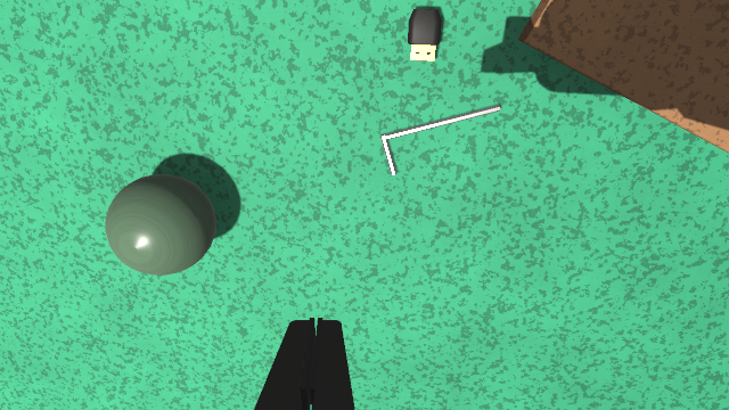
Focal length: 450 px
1. Would the ball @ <161, 224> be more than 0.11 meters from the camera in this shot? (Y/N)
Y
2. distance from the spot at pixel <144, 378> to the ball @ <161, 224> (m)?
0.219
3. Find the distance between the plug @ <424, 33> and the camera. Give it in m.
0.253
4. Is it the case that the spot at pixel <452, 351> is closer to the camera than the box @ <646, 55>? (Y/N)
N
5. How far does the spot at pixel <209, 22> lie from the point of view of this shot (m)?
0.272
6. How far is the hex key @ <427, 126> from where the picture was taken (m)?
0.280
